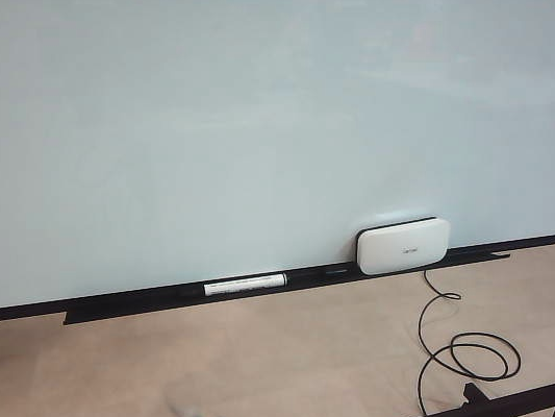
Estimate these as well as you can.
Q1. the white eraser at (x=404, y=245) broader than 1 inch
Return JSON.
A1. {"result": true}

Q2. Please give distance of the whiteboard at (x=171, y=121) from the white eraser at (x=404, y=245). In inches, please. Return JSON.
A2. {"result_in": 13.2}

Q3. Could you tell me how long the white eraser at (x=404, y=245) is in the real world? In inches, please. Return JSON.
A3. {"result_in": 5.3}

